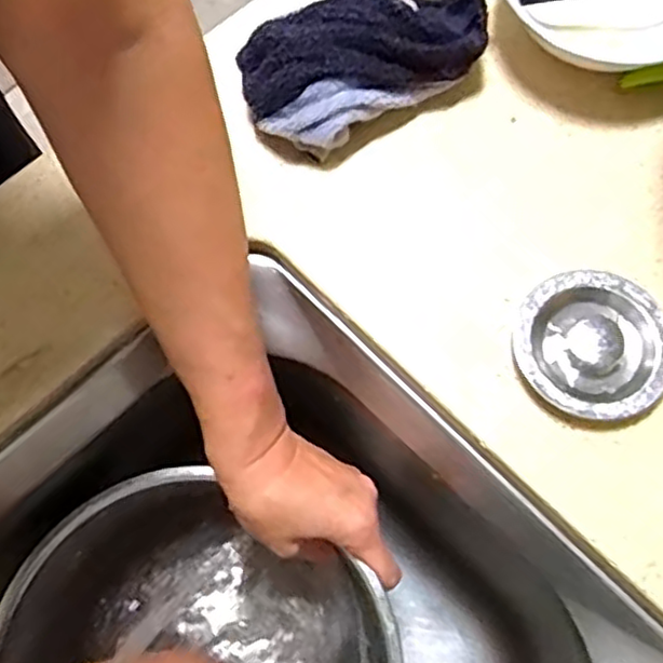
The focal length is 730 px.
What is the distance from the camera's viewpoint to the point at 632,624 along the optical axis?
379 mm

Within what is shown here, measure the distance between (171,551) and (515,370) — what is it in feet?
1.013

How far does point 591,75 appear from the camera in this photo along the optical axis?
0.472 m

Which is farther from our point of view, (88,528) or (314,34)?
(88,528)

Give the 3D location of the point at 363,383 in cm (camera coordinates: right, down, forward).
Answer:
(1.9, 3.2, 44.0)

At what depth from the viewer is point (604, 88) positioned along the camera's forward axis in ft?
1.550

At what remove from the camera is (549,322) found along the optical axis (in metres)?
0.415

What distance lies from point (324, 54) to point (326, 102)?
0.026 meters

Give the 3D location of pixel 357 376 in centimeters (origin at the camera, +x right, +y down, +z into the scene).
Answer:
(1.6, 2.7, 43.9)

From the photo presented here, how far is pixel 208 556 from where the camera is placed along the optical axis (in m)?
0.557

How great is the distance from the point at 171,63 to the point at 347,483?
0.808 feet

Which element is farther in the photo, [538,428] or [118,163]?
[538,428]

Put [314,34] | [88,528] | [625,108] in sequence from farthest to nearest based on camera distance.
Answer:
1. [88,528]
2. [625,108]
3. [314,34]

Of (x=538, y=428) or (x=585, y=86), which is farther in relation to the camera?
(x=585, y=86)

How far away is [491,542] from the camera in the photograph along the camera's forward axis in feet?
1.477

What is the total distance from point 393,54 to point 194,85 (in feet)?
0.516

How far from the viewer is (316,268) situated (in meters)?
0.433

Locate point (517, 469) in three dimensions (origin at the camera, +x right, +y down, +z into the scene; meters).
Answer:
(0.099, 0.073, 0.389)

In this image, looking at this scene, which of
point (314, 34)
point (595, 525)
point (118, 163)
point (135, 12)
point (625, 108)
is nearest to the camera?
point (135, 12)

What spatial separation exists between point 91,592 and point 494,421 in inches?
14.13

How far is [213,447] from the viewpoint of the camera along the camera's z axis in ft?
1.322

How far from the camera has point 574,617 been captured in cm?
39.6

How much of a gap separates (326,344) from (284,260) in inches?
2.24
